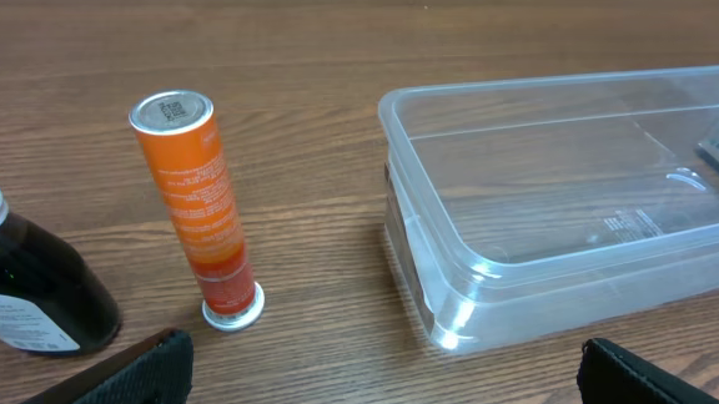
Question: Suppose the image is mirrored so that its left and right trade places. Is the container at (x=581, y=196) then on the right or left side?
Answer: left

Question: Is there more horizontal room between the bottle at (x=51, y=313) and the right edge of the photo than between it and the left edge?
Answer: yes

